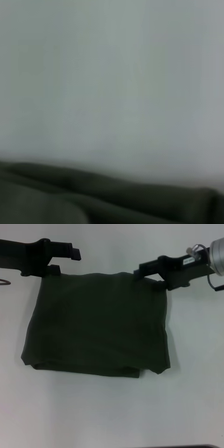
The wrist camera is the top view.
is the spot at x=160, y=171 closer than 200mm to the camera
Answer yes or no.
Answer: no
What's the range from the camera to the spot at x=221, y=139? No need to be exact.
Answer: 10in
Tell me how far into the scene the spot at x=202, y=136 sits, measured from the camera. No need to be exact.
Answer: 11in
